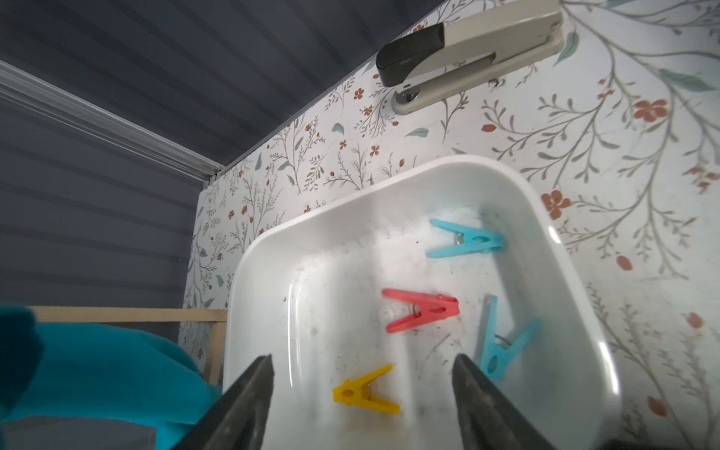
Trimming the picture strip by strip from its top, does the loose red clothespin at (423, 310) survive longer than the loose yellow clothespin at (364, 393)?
No.
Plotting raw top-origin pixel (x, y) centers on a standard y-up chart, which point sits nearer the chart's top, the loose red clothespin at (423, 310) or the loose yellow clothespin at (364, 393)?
The loose yellow clothespin.
